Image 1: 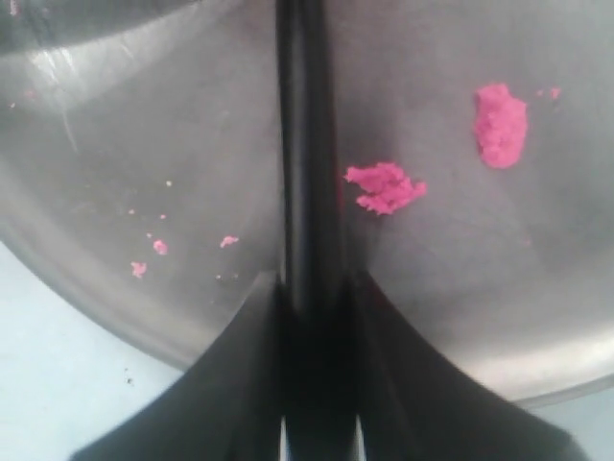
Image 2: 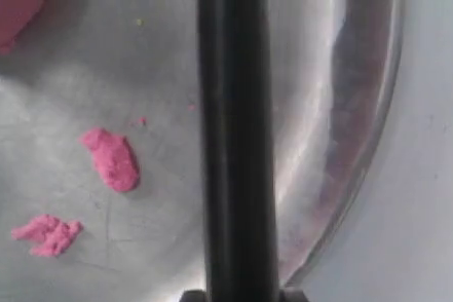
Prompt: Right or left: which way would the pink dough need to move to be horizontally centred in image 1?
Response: left

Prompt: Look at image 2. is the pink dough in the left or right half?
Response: left

